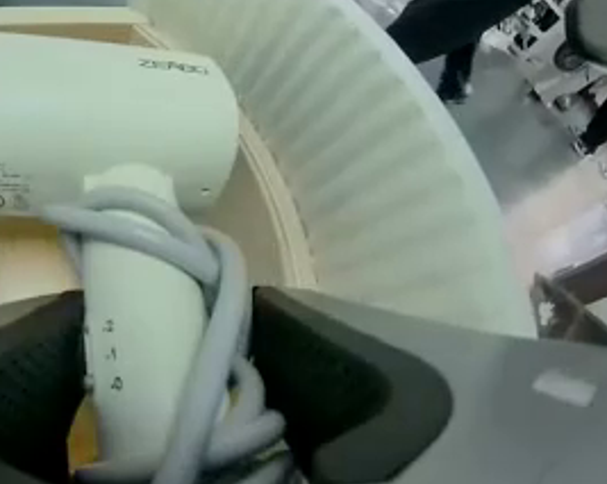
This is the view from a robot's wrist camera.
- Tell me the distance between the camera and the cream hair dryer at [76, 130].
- 3.0 in
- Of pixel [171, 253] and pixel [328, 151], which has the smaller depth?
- Pixel [171, 253]
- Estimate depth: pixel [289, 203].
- 6.3 in
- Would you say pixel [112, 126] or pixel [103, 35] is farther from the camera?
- Pixel [103, 35]
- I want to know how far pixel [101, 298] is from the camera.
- 3.2 in
